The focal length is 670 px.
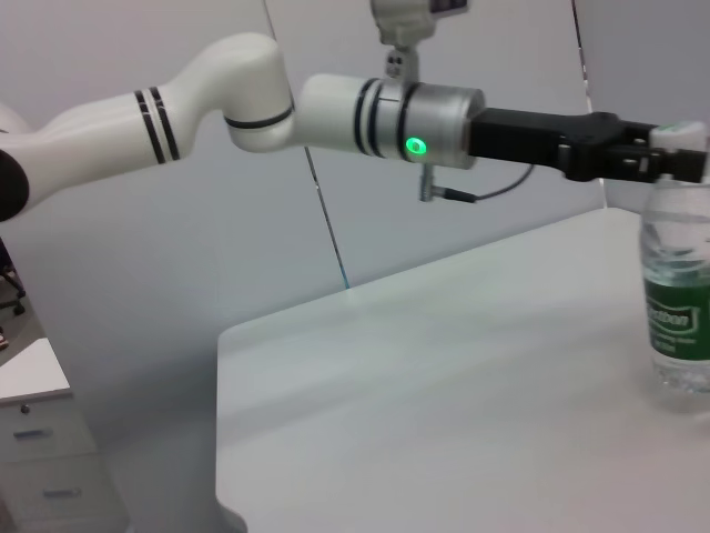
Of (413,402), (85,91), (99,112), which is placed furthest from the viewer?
(85,91)

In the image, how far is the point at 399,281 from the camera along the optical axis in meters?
0.93

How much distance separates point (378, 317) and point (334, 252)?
15.7cm

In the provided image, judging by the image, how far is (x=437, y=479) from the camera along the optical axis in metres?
0.50

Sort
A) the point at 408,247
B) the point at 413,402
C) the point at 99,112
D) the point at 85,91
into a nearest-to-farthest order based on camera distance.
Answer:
the point at 99,112, the point at 413,402, the point at 85,91, the point at 408,247

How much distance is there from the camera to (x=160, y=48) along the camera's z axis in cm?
82.3

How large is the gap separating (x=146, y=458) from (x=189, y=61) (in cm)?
55.1

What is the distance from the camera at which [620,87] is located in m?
0.88

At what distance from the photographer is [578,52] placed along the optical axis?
945 millimetres

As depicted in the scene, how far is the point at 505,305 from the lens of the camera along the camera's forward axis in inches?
30.09

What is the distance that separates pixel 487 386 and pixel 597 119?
252mm

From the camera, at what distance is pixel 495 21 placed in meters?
0.91

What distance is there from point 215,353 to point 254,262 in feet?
0.46

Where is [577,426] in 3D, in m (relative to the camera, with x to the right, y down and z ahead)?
(0.165, 0.122, 0.519)

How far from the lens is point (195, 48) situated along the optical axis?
0.83 m

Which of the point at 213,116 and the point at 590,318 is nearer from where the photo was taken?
the point at 590,318

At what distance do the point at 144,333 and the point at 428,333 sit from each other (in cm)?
40.4

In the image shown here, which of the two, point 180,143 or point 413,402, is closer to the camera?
point 180,143

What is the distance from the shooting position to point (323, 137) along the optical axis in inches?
21.99

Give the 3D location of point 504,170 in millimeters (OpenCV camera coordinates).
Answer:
(204, -140, 967)

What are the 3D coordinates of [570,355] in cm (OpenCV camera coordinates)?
(19.2, 8.1, 62.3)

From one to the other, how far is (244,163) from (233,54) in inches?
14.48

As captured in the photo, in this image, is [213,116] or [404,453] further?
[213,116]
